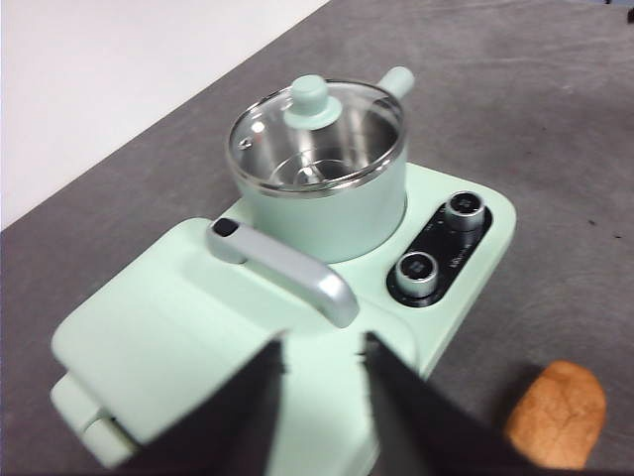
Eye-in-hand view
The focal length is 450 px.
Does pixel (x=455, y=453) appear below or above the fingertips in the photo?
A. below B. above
A. below
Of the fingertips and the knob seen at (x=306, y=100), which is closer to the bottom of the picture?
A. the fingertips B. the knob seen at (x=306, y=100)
A. the fingertips
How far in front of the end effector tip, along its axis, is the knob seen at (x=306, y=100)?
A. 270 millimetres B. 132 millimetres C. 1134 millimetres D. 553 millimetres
A. 270 millimetres
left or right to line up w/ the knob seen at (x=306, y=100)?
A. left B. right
A. left
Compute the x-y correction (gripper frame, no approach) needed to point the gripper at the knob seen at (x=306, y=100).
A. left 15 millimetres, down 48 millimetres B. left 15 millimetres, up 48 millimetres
B. left 15 millimetres, up 48 millimetres
